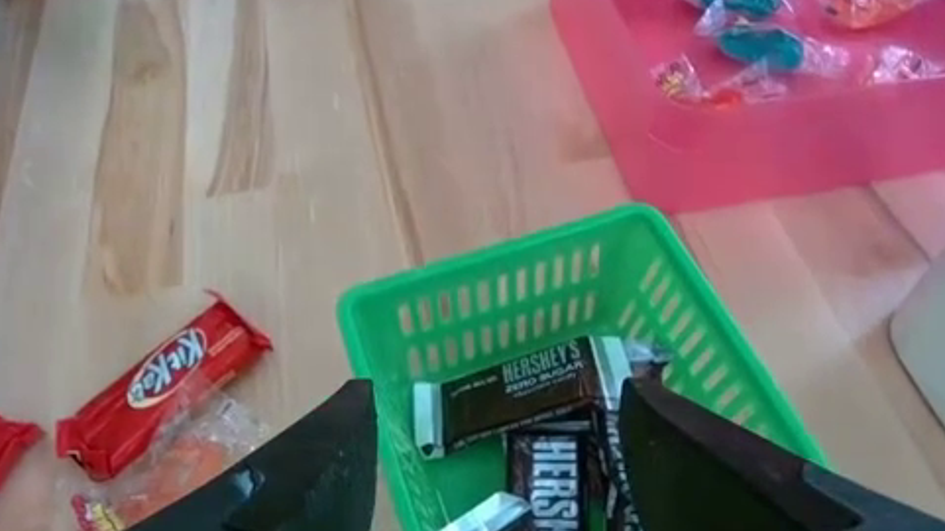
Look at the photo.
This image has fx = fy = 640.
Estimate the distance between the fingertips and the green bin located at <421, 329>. about 11 cm
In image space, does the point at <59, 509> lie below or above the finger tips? below
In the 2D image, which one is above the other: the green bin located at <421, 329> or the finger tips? the green bin located at <421, 329>
